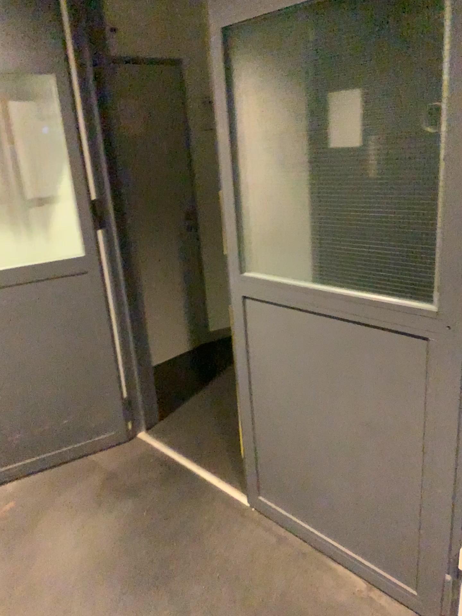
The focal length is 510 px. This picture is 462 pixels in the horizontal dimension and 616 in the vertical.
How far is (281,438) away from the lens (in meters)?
1.92

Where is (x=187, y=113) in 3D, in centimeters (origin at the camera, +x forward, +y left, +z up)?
(362, 30, 133)

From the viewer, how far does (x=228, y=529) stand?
6.85 ft

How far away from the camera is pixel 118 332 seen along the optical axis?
2.66 metres

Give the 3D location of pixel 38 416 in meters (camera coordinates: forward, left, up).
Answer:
(2.51, 0.94, -0.56)

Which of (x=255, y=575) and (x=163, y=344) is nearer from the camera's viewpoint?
(x=255, y=575)

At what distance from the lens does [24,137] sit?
221 cm

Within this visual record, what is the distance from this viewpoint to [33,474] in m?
2.54

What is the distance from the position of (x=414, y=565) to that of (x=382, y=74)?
1447mm

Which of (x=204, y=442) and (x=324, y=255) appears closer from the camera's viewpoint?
(x=324, y=255)

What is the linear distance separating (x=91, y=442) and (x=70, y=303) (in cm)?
76

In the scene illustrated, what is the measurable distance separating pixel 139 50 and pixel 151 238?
1.19 metres

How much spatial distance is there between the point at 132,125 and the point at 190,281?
1.20 m

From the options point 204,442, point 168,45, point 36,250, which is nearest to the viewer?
point 36,250

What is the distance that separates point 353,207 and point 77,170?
4.76 feet

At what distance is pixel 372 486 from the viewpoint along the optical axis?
1657 mm

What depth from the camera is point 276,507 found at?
2.05 meters

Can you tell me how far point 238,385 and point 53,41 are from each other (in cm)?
164

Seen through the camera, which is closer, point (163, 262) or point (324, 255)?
point (324, 255)

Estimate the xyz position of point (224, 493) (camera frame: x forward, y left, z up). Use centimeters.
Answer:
(231, 3, -86)

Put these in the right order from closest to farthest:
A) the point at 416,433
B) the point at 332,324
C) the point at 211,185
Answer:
the point at 416,433 < the point at 332,324 < the point at 211,185

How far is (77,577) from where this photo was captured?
6.31 feet

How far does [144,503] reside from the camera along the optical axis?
2.30m
